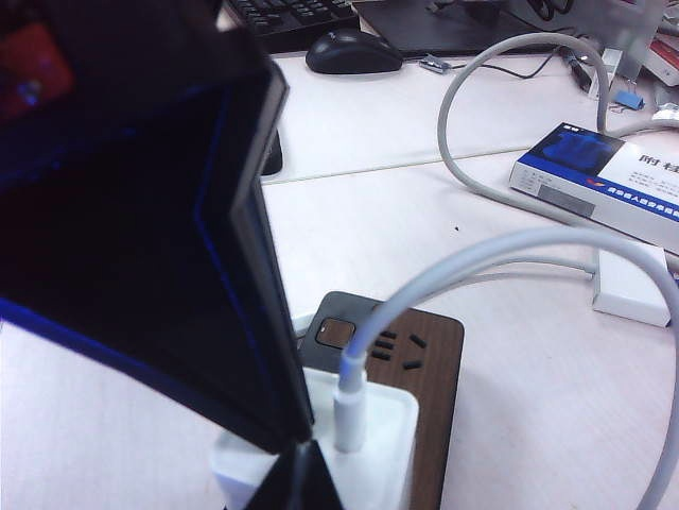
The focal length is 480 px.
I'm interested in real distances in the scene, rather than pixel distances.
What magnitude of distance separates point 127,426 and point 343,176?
0.788 ft

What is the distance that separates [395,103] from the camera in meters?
0.50

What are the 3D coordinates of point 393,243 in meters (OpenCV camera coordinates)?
(0.032, -0.006, 0.327)

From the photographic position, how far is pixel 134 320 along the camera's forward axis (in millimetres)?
87

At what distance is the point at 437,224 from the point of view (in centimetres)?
34.6

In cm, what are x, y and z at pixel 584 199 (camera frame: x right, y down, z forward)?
(17.2, -3.9, 35.1)

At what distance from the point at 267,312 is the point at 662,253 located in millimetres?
301

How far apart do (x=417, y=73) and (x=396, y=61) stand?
0.094 feet

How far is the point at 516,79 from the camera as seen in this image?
1.827 feet

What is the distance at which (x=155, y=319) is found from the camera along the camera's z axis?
0.09 meters

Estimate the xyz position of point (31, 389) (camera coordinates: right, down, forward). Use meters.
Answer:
(-0.152, 0.065, 0.233)

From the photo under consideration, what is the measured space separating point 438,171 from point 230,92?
34.8 cm

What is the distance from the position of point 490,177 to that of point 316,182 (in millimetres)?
143

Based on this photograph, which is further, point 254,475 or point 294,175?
point 294,175

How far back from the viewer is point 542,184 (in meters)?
0.36

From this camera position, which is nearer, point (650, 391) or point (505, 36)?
point (650, 391)

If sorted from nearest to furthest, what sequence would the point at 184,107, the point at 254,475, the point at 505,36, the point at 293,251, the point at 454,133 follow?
1. the point at 184,107
2. the point at 254,475
3. the point at 293,251
4. the point at 454,133
5. the point at 505,36

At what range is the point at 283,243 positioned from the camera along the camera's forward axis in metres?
0.32

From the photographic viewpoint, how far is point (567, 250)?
328 millimetres

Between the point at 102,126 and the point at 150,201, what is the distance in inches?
0.70

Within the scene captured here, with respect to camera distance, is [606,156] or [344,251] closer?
[344,251]

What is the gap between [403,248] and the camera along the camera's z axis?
32.5cm

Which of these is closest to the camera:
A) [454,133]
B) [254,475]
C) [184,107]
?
[184,107]
